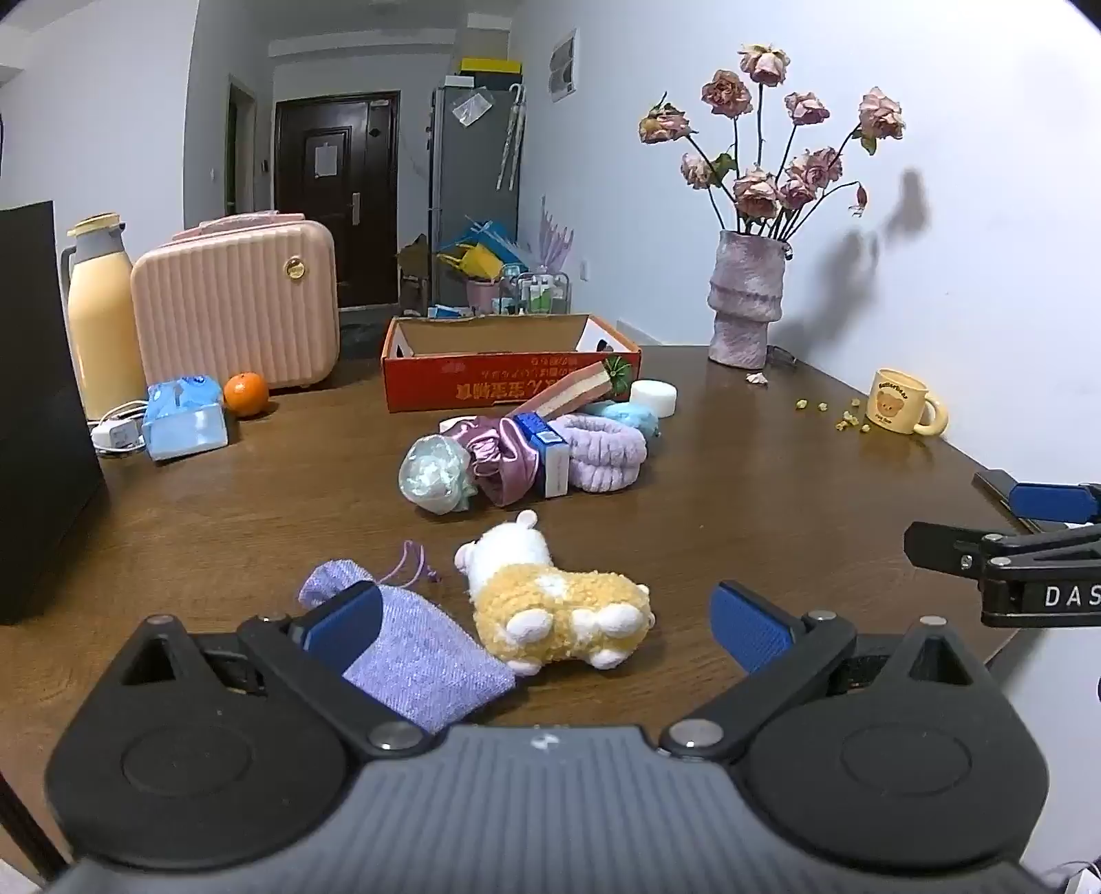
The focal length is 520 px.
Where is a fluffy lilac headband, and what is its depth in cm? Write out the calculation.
Location: (606, 458)
Opposite edges: (570, 460), (643, 436)
Span in pixels = √((643 - 570)² + (460 - 436)²) = 77 px
Real span ≈ 7.1 cm
Depth = focal length × real span / span in pixels = 520 × 7.1 / 77 = 47.9 cm
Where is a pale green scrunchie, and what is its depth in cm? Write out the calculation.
Location: (434, 475)
Opposite edges: (406, 454), (472, 495)
Span in pixels = √((472 - 406)² + (495 - 454)²) = 78 px
Real span ≈ 6.4 cm
Depth = focal length × real span / span in pixels = 520 × 6.4 / 78 = 42.7 cm
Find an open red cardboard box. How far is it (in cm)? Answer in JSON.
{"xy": [510, 365], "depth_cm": 61.6}
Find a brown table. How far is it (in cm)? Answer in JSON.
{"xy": [757, 482], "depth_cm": 50.8}
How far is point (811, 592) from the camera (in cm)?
35.6
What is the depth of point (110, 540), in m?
0.346
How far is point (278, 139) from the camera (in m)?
3.532
